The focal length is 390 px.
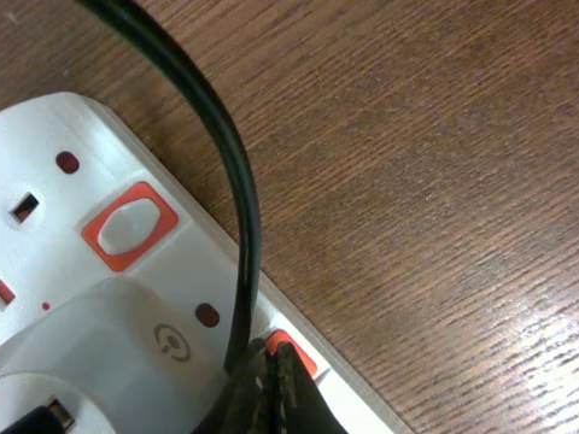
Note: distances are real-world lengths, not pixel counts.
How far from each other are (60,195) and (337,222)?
0.080 metres

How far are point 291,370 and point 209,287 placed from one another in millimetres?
38

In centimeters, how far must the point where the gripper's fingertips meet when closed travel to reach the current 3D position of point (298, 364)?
1.8

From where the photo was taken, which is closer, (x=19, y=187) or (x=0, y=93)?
(x=19, y=187)

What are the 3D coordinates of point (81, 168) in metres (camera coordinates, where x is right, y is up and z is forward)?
(-0.056, 0.013, 0.103)

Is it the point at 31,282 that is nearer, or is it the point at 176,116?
the point at 31,282

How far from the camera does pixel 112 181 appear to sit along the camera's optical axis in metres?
0.102

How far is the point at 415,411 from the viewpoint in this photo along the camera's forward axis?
0.405 feet

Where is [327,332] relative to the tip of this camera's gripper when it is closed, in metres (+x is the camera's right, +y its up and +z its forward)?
(0.016, -0.002, 0.030)

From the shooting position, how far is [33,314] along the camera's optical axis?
105 millimetres

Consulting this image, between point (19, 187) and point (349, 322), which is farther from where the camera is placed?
point (349, 322)

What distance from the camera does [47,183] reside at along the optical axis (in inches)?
4.04

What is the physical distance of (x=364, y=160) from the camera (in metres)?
0.122

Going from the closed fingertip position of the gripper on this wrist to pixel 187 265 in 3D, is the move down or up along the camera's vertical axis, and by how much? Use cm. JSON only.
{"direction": "up", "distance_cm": 2.1}

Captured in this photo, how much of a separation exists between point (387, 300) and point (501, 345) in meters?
0.036

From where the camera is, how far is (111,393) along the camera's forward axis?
0.237ft

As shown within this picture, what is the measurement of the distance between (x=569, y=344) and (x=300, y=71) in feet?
0.379

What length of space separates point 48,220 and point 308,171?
0.075 m

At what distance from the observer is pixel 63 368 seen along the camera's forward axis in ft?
0.237

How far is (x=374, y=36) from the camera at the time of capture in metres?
0.120

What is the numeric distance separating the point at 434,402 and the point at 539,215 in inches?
2.57

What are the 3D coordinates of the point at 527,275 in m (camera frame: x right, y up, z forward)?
(0.071, -0.018, 0.119)

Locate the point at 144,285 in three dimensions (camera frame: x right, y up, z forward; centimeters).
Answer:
(-3.9, -1.8, 10.3)

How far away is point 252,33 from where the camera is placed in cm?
12.2

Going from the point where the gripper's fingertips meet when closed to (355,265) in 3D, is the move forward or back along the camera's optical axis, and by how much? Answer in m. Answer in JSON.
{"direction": "forward", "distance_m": 0.029}
